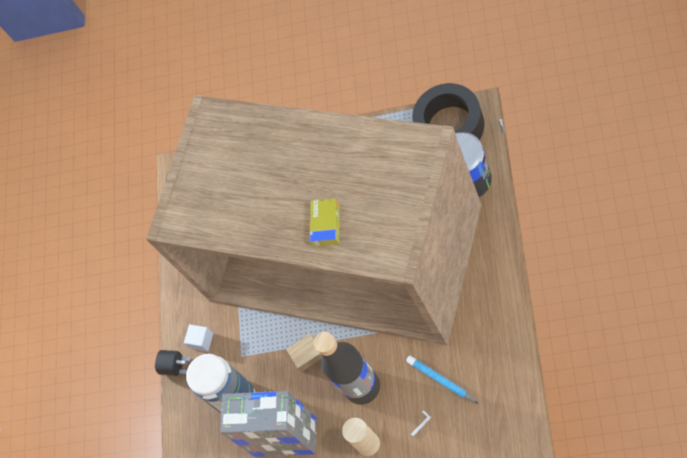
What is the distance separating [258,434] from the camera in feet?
5.942

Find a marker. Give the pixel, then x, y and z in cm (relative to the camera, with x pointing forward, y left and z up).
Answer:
(439, 378), at (191.2, -15.0, -23.3)

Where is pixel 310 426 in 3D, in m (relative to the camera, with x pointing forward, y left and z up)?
(1.909, 0.052, -0.307)

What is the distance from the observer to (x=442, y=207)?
5.857 ft

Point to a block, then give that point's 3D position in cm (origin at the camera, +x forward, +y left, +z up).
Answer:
(304, 353), at (197.5, 6.3, -19.9)

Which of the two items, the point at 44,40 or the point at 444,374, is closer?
the point at 444,374

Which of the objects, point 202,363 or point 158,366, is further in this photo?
point 158,366

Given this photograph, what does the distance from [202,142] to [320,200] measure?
23.2cm

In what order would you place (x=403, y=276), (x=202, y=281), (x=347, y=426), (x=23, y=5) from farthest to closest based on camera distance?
(x=23, y=5) → (x=202, y=281) → (x=347, y=426) → (x=403, y=276)

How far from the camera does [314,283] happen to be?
2.026 m

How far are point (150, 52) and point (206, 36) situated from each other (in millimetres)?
159

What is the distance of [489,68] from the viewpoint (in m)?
3.008

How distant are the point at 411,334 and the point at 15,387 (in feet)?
4.586

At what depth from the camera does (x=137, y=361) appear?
2.937 metres

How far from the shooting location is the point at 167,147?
10.344 feet

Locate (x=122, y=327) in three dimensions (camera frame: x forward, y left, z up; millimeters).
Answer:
(2983, 537, -239)

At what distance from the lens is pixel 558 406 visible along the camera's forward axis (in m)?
2.643

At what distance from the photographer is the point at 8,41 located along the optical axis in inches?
134.79

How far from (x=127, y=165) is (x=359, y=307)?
4.402 feet
